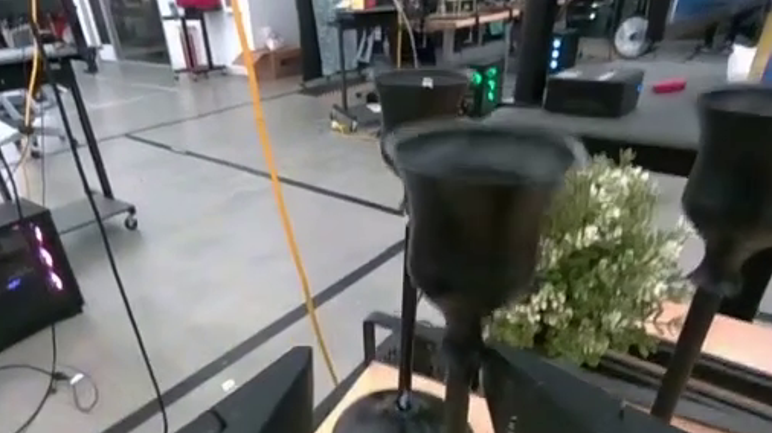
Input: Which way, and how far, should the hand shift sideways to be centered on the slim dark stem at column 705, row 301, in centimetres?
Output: It's 7.6 centimetres right.
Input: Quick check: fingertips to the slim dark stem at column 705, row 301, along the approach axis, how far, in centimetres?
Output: About 1.3 centimetres.
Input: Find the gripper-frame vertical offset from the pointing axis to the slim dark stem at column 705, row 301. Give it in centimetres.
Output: Offset is 0.9 centimetres up.
